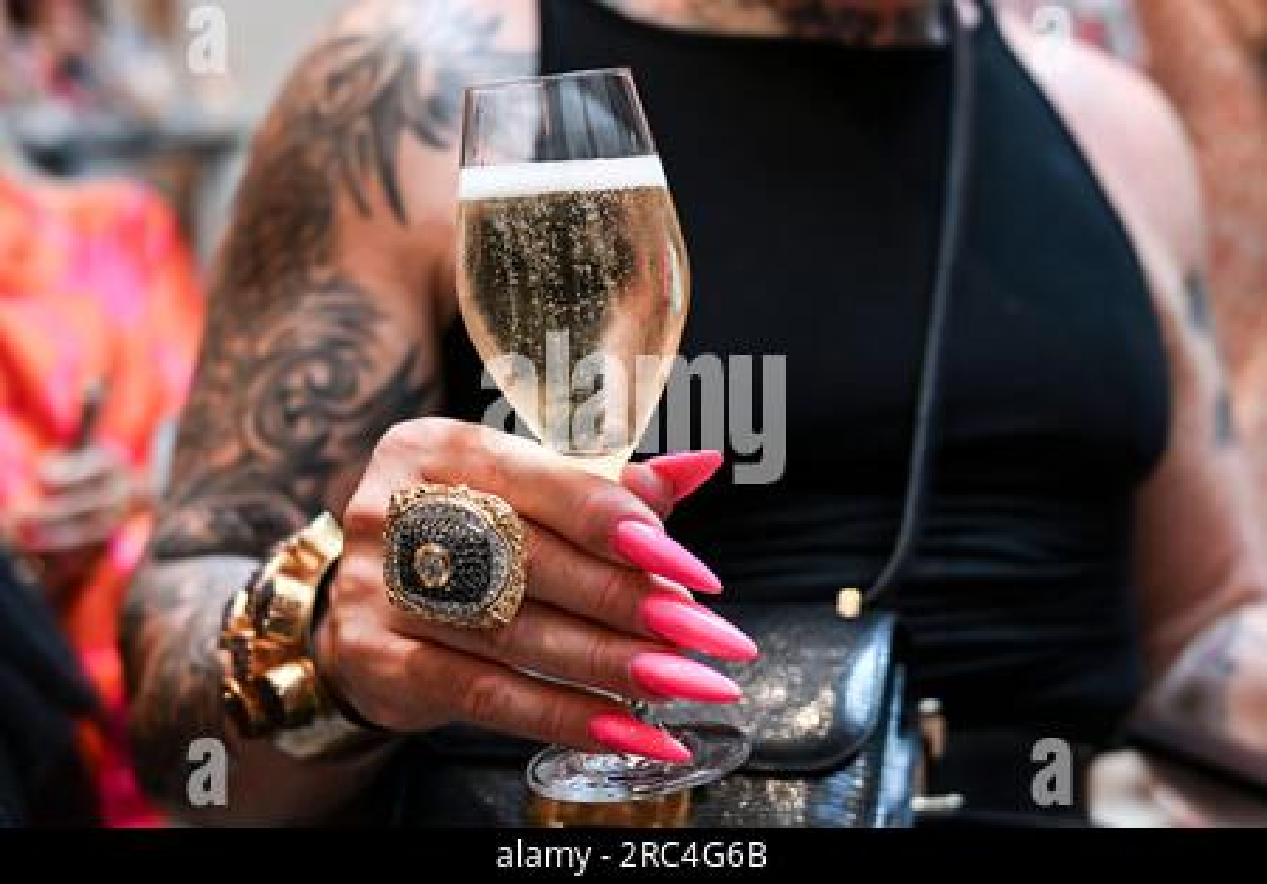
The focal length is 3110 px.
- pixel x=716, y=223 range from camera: 40.1 in.
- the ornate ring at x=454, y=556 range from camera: 33.9 in.
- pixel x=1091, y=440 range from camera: 47.5 in.
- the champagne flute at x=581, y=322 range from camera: 33.6 in.
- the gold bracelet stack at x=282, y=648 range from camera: 38.5 in.
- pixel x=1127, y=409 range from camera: 47.8 in.
